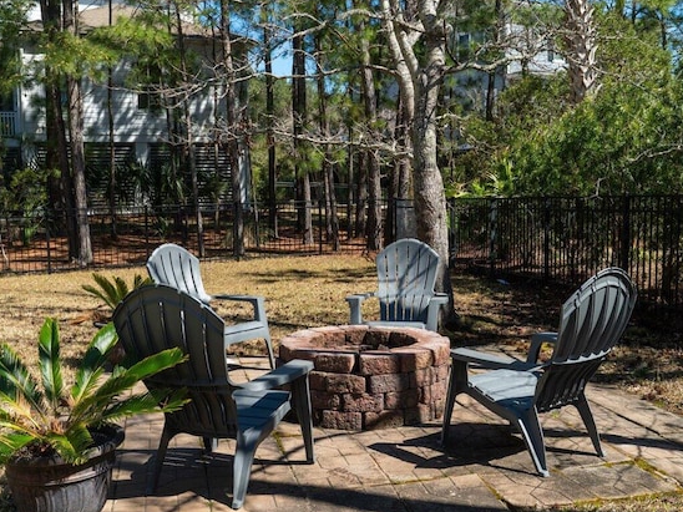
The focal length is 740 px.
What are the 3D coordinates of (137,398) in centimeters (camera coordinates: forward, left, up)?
(343, 94, -66)

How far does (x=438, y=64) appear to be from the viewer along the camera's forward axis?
8.32 m

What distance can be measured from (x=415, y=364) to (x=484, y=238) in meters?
9.28

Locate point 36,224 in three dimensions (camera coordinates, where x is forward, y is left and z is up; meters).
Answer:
(19.66, 8.11, 0.83)

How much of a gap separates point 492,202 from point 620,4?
22.6 ft

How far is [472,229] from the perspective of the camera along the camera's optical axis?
1424 centimetres

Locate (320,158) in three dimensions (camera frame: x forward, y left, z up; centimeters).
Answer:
(1754, 49, 230)

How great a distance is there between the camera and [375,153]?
11150 mm

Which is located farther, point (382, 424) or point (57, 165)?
point (57, 165)

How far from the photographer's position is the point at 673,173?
30.6 feet

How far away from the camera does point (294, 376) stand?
13.1 ft

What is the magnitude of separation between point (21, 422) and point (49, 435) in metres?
0.16

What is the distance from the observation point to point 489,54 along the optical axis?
1159 cm

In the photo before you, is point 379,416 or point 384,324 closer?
point 379,416

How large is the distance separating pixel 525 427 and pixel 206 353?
176cm

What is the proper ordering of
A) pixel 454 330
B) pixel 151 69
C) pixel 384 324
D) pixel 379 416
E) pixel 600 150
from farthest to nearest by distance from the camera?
pixel 151 69
pixel 600 150
pixel 454 330
pixel 384 324
pixel 379 416

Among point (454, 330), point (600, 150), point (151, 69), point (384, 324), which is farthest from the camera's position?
point (151, 69)

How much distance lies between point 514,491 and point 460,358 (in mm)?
811

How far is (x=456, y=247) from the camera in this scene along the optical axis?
1483cm

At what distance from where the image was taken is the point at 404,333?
557 cm

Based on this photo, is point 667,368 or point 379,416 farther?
point 667,368

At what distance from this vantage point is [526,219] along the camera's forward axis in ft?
39.8

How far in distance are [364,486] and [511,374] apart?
137 centimetres
